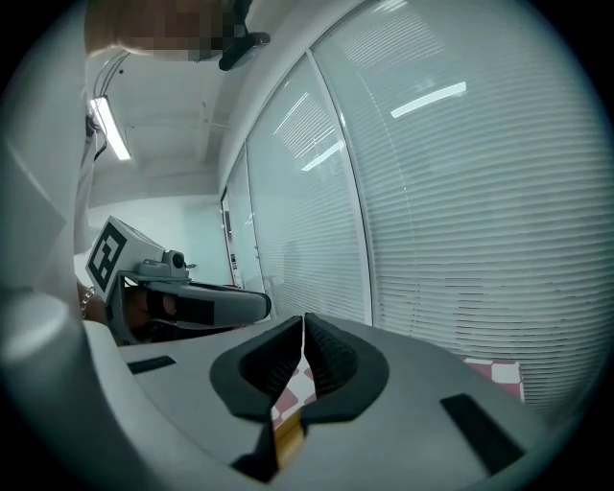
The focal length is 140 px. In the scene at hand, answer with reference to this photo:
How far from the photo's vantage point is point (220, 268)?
2409 millimetres

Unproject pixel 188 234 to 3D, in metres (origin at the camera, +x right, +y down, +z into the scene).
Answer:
(-2.090, -0.153, 2.133)

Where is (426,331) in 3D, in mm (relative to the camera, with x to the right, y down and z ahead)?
(406, 301, 365)

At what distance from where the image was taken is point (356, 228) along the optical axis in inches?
20.63

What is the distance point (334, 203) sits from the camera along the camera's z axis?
0.614m

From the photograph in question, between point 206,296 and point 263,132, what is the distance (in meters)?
1.409

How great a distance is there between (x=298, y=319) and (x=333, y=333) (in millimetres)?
33

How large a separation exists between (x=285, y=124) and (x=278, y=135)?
10.0 cm

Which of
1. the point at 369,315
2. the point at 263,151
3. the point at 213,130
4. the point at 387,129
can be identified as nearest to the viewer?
the point at 387,129

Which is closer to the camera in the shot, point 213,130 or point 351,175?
point 351,175

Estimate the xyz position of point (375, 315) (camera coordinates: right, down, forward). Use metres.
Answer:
(0.274, 0.293, 0.515)

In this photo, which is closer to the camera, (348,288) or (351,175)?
(351,175)

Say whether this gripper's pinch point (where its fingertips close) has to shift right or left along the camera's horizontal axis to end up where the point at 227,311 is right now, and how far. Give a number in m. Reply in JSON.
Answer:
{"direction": "left", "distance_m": 0.054}

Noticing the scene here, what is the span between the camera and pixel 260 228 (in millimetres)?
1251

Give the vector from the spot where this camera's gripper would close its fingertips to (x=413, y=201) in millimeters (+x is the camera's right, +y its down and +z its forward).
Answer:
(334, -181, 275)

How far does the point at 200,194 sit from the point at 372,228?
9.787ft

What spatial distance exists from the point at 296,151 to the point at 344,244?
0.593 m

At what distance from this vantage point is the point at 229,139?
5.760 ft

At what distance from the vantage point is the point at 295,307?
3.188 feet

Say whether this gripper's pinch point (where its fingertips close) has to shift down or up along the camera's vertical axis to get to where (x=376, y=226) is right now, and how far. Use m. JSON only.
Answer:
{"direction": "up", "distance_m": 0.112}

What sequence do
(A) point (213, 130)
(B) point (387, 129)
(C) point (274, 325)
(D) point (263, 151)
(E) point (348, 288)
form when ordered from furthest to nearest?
(A) point (213, 130) → (D) point (263, 151) → (E) point (348, 288) → (B) point (387, 129) → (C) point (274, 325)

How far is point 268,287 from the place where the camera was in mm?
1295

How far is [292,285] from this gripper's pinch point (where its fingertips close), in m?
0.900

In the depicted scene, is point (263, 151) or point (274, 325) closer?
point (274, 325)

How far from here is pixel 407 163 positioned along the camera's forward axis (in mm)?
370

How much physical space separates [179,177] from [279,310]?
2931mm

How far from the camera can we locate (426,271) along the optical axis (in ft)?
1.223
